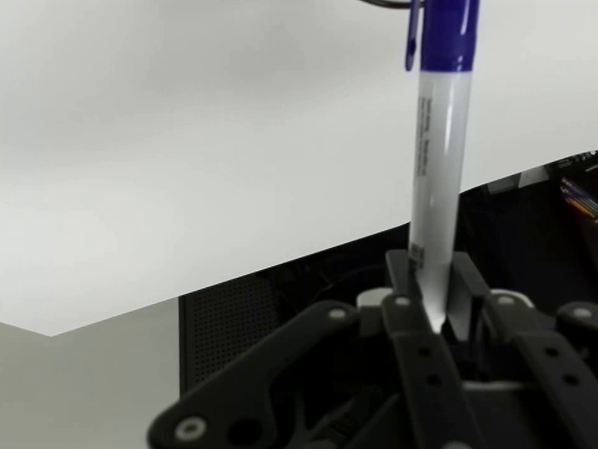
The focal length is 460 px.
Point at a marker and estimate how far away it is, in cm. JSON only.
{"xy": [446, 143], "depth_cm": 13.5}
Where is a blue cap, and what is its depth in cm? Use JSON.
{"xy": [438, 61], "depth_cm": 12.5}
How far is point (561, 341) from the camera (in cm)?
10.2
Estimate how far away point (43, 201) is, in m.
0.37
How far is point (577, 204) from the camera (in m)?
0.75
